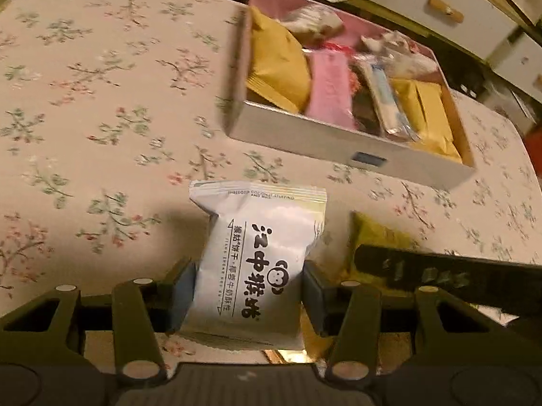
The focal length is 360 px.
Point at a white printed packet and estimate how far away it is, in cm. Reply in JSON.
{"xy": [247, 294], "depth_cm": 13.1}
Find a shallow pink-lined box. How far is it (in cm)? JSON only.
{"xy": [258, 122], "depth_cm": 27.6}
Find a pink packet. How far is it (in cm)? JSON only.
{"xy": [329, 105], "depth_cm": 28.8}
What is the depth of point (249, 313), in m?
0.130
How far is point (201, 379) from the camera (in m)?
0.058
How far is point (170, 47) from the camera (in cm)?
32.4
